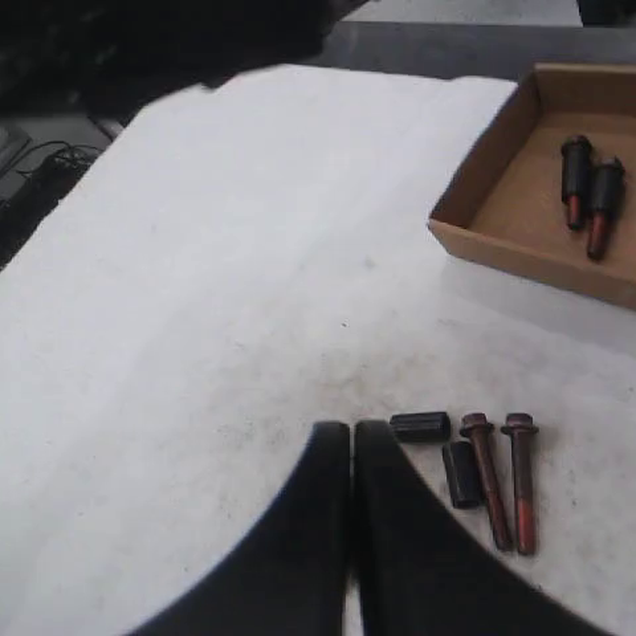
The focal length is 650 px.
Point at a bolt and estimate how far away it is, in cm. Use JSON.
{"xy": [477, 429], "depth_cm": 37.6}
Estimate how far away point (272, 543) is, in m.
0.077
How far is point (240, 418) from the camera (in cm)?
47.9
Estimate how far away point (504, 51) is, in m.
0.567
